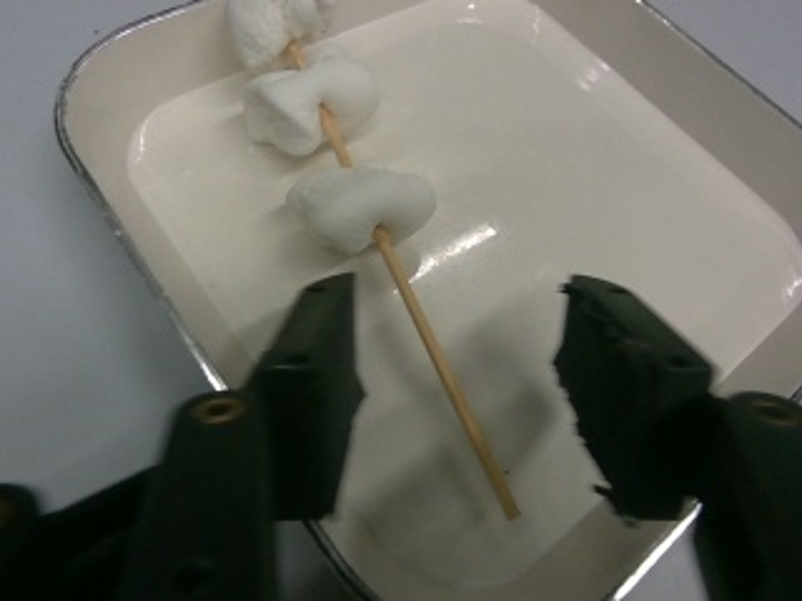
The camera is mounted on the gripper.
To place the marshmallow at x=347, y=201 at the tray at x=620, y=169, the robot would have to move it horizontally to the right in the image.
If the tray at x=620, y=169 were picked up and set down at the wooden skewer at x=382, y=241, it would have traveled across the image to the left.
